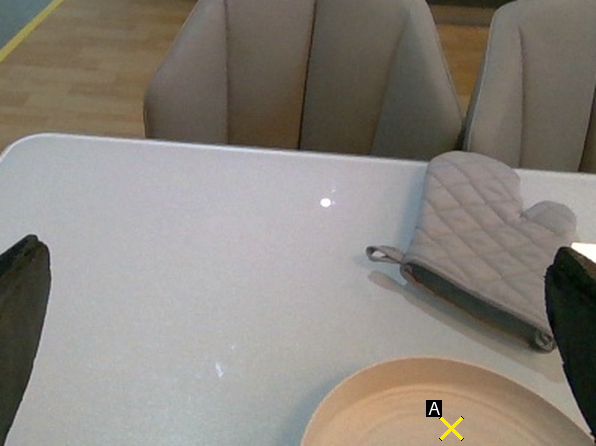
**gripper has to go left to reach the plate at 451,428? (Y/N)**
N

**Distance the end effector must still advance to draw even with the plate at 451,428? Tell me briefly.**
Estimated 19.5 centimeters.

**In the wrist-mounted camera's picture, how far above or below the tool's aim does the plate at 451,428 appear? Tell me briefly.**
Jog 33.9 centimeters down.

